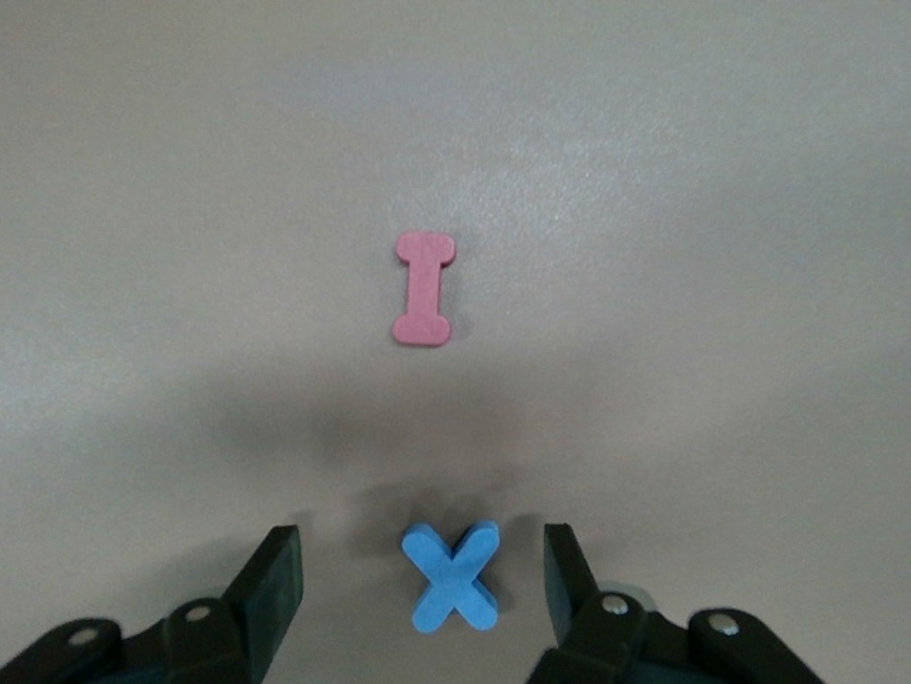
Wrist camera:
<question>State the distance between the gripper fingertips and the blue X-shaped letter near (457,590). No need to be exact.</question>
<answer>17mm.</answer>
